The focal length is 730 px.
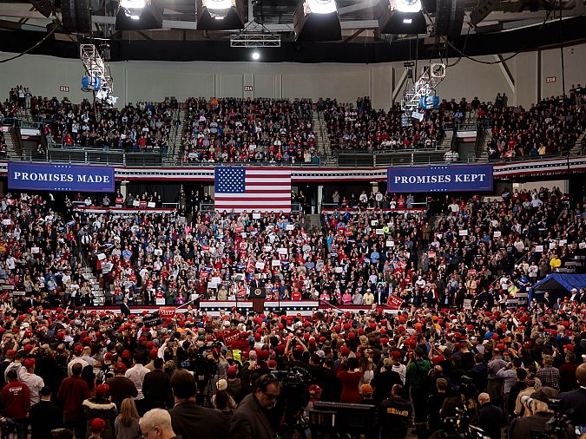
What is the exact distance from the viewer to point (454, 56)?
41.4 meters

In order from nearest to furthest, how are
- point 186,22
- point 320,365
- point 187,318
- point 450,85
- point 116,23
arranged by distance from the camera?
point 320,365 → point 116,23 → point 187,318 → point 186,22 → point 450,85

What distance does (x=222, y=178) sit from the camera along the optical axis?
3876cm

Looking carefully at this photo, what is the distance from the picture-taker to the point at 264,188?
39282 mm

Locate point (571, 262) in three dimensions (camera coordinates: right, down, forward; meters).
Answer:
(11.65, 1.80, 31.10)

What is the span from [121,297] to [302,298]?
7.81 metres

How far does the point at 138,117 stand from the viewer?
43.4m

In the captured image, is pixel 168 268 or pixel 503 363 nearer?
pixel 503 363

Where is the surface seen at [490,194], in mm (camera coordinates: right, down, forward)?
(11022, -1385, 41426)

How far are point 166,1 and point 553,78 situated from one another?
101ft

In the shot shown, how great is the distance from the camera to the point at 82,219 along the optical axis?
36.8 m

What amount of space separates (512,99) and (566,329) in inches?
1136

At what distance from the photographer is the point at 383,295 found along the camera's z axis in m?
32.9

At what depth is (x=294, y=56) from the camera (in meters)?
42.0

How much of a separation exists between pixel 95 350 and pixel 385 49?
32.3 metres

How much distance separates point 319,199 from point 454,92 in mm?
11294

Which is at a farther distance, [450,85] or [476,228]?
[450,85]

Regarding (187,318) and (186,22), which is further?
(186,22)

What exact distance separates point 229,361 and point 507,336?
7020 millimetres

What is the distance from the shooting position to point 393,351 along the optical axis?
12.3 meters

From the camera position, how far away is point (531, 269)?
31.1 metres

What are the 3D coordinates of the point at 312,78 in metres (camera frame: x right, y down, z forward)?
(1.37, -9.75, 50.68)

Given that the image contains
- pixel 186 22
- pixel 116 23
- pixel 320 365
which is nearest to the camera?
pixel 320 365
